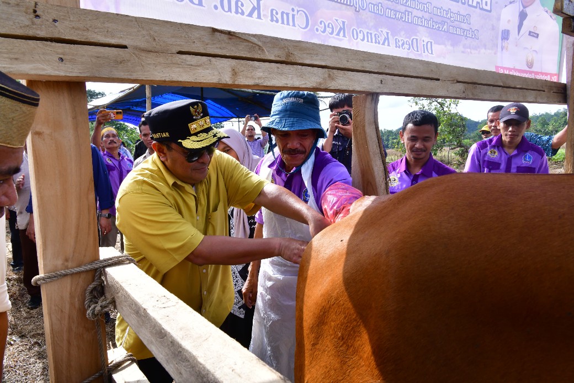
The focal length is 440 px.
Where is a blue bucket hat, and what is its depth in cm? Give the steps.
Pixel: (295, 113)
Endpoints: (271, 111), (318, 113)
Apparent size = sqrt((318 - 271)^2 + (113 - 111)^2) = 47 px
Actual size: about 17.4 cm
Depth = focal length * actual size / apparent size = 440 * 17.4 / 47 = 162.9 cm
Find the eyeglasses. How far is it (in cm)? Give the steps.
Pixel: (197, 153)
Endpoints: (174, 151), (214, 150)
Apparent size = sqrt((214 - 174)^2 + (151 - 150)^2) = 40 px
Actual size: about 13.7 cm
Depth = focal length * actual size / apparent size = 440 * 13.7 / 40 = 150.7 cm
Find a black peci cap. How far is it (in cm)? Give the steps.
Pixel: (183, 124)
Endpoints: (143, 115), (228, 136)
Apparent size = sqrt((228 - 143)^2 + (136 - 115)^2) = 88 px
Actual size: about 28.8 cm
Depth = focal length * actual size / apparent size = 440 * 28.8 / 88 = 144.0 cm
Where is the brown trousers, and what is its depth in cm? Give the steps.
Pixel: (29, 263)
Endpoints: (25, 230), (33, 295)
Apparent size = sqrt((33 - 25)^2 + (295 - 230)^2) = 65 px
Actual size: about 52.3 cm
Depth = focal length * actual size / apparent size = 440 * 52.3 / 65 = 354.0 cm
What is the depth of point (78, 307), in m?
1.227
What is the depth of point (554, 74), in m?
1.987
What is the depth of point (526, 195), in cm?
77.8
